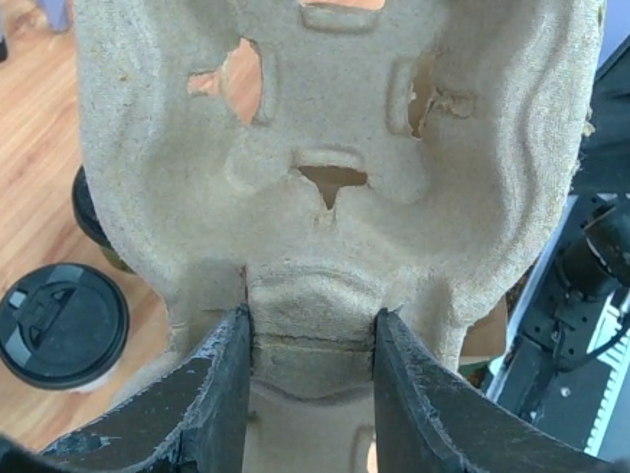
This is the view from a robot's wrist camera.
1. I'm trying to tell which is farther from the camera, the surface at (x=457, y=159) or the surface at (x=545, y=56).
surface at (x=457, y=159)
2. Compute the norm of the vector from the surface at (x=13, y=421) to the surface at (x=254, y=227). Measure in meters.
0.445
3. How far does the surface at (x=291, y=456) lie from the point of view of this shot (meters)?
0.164
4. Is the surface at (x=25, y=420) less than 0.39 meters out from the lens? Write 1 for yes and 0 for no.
0
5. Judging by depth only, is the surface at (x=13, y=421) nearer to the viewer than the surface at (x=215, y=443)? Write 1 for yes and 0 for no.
0
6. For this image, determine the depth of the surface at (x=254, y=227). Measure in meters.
0.152
